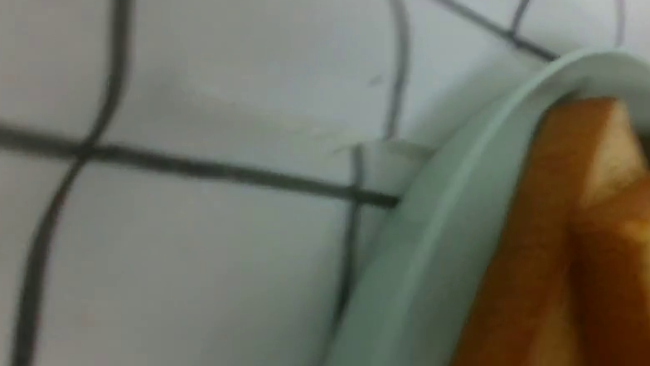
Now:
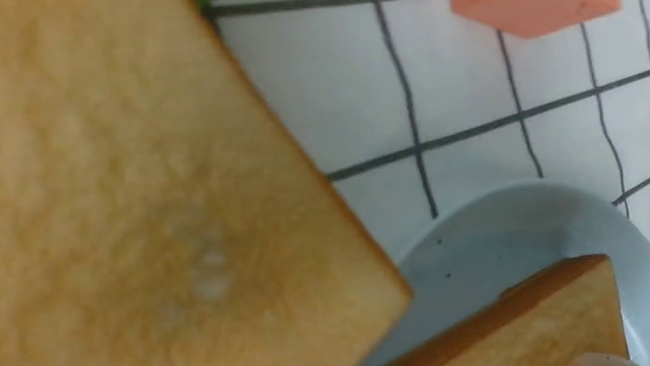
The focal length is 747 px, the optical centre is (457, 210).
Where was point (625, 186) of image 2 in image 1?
out of view
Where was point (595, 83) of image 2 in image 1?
out of view
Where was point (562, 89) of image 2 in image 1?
out of view
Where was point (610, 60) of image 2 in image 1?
out of view
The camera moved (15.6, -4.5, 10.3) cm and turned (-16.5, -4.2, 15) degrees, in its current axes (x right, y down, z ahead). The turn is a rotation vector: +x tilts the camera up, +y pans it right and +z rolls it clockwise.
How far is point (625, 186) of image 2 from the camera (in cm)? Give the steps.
In image 1: out of view, so can't triangulate
Estimated depth ≈ 28.2 cm
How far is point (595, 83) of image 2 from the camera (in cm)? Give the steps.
In image 1: out of view, so can't triangulate
Estimated depth ≈ 27.4 cm
